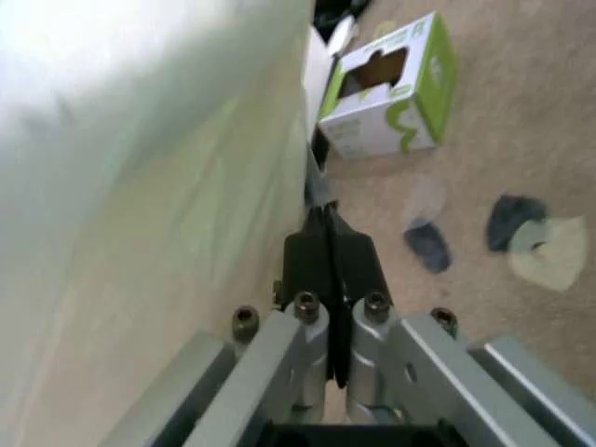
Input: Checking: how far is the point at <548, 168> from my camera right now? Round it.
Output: 0.38 metres
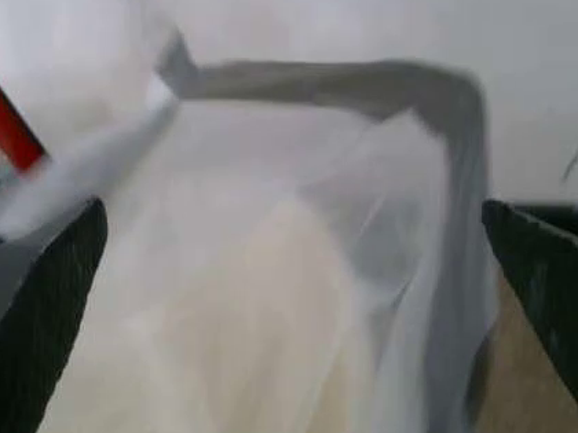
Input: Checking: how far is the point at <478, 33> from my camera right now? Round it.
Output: 0.37 metres
